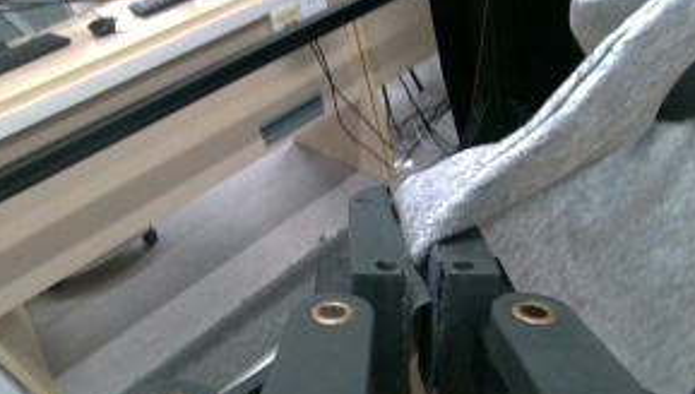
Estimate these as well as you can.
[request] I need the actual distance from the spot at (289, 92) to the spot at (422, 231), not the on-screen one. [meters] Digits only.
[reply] 1.38
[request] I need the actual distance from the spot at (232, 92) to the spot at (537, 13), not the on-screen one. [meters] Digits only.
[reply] 0.84
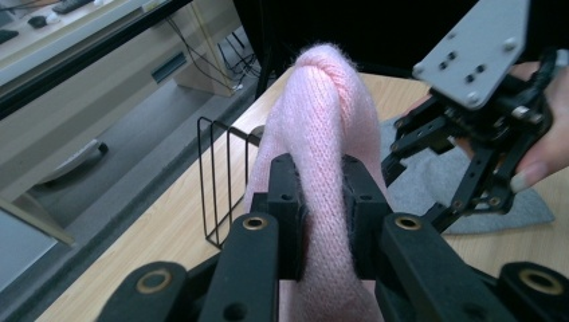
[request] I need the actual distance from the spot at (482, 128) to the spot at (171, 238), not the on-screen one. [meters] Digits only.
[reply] 0.45
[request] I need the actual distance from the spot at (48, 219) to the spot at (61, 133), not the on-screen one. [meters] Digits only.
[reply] 0.48
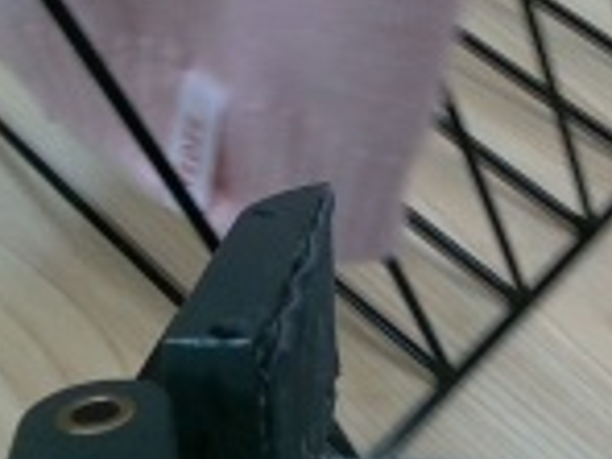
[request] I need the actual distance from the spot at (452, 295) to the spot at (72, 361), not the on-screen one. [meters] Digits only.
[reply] 0.10
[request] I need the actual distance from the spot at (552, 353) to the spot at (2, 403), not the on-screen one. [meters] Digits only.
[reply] 0.14
